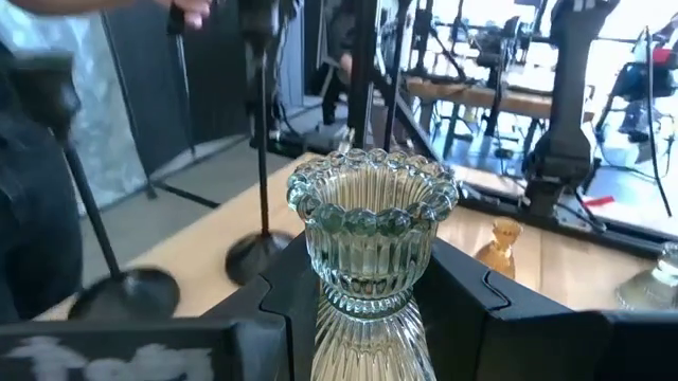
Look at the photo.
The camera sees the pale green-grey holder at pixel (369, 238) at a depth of 7.3 centimeters.
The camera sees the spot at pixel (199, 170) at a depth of 256.1 centimeters.
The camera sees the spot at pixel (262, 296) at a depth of 6.4 centimeters.
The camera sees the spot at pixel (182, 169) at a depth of 256.7 centimeters.
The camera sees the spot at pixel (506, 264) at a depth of 47.0 centimeters.
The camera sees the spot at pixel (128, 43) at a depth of 201.3 centimeters.
